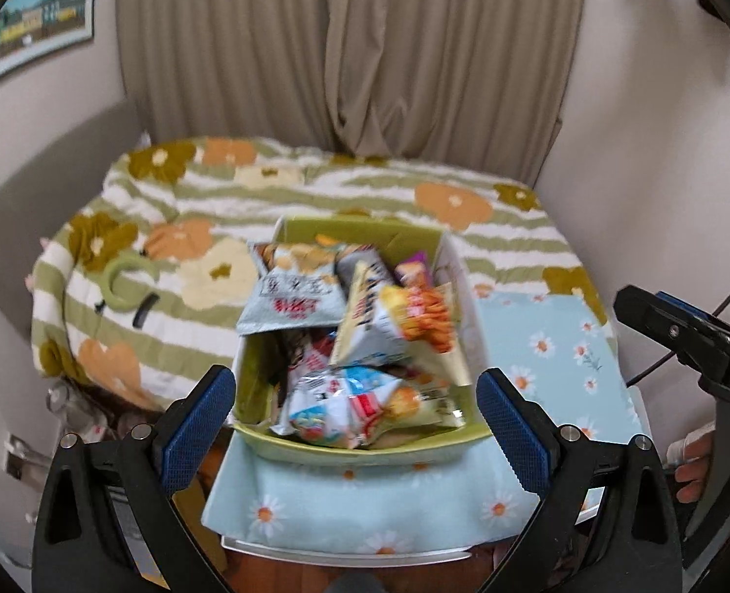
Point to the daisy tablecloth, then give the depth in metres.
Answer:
[358, 500], 0.294 metres

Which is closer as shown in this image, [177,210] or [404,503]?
[404,503]

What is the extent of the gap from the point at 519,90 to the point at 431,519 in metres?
1.612

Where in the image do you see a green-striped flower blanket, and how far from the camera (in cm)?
[211, 222], 88.3 cm

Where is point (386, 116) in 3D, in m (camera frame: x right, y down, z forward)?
(0.101, -0.798, 1.170)

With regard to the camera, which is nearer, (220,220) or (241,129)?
(220,220)

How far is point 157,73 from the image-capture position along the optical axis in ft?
2.768

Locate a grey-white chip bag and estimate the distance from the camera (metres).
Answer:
[295, 298], 0.287 metres

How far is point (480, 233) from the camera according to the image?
38.25 inches

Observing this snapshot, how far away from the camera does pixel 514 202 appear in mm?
1127

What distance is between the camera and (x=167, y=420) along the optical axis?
0.240 ft

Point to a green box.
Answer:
(358, 448)

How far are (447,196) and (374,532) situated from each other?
40.91 inches

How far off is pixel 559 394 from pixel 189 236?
1033 millimetres

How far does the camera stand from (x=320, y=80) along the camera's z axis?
104.9 centimetres

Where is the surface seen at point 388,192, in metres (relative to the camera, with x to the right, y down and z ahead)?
(0.085, -0.371, 1.033)

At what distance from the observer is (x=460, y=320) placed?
36.9cm

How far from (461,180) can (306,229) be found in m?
1.021

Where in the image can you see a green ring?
[122, 285]

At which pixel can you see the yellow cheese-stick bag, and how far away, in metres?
[406,319], 0.253 metres

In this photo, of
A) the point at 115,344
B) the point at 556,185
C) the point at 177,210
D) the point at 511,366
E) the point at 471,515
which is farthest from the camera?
the point at 556,185

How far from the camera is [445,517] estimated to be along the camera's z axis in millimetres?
281

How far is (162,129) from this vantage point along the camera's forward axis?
3.518ft
